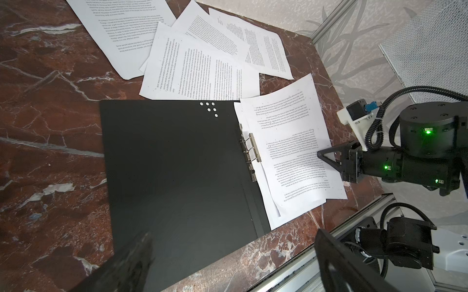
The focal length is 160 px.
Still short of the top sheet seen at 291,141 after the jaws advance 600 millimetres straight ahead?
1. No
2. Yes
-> 1. No
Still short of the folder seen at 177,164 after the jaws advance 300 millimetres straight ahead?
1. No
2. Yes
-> 1. No
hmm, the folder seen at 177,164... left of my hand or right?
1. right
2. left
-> 2. left
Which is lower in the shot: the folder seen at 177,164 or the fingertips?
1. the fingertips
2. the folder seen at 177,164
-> 1. the fingertips
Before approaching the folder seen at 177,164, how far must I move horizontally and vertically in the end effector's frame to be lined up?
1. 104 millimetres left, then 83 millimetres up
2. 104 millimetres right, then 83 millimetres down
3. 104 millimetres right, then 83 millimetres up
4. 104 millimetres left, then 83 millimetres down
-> 4. 104 millimetres left, then 83 millimetres down
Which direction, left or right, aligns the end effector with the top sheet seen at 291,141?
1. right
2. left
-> 1. right
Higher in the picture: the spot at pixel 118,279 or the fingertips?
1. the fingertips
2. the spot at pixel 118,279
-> 1. the fingertips
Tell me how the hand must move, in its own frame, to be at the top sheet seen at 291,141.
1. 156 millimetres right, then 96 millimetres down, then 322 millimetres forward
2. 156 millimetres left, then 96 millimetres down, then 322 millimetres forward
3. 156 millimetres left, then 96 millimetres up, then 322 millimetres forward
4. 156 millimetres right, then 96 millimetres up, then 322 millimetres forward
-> 1. 156 millimetres right, then 96 millimetres down, then 322 millimetres forward
